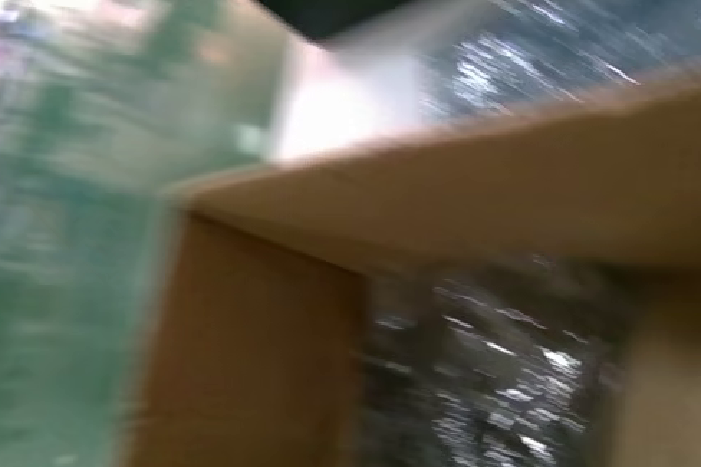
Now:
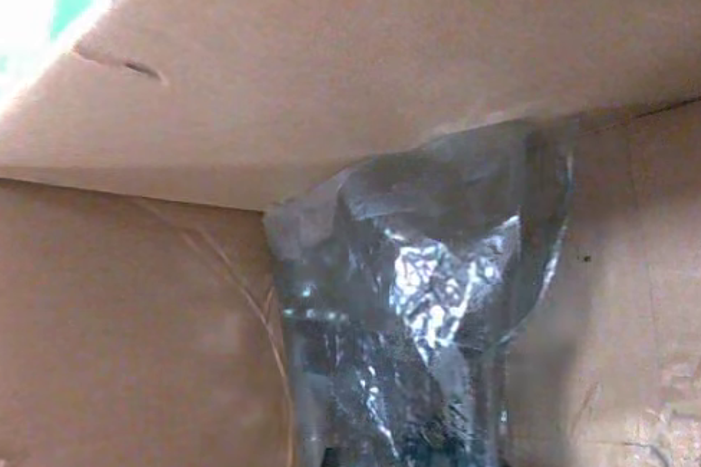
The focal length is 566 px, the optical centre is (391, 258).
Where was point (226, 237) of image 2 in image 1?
[332, 289]
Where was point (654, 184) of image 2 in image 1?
[670, 328]
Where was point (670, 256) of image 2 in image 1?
[672, 383]
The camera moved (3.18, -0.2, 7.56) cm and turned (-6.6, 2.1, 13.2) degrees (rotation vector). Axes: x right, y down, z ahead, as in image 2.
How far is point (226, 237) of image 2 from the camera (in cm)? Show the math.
Match in image 1: (332, 289)
Lens distortion: small
With the camera's turn undone = (332, 289) rotated by (6.6, -2.1, -13.2) degrees = (312, 239)
Parallax in x = 312 - 226 = 86 px
Pixels from centre = 312 - 391 = -79 px
Depth = (focal length × move right - pixels from centre × move ahead) / parallax = (566 × 3.18 - (-79) × 7.56) / 86 = (1799.88 - (-597.24)) / 86 = 2397.12 / 86 = 27.9 cm
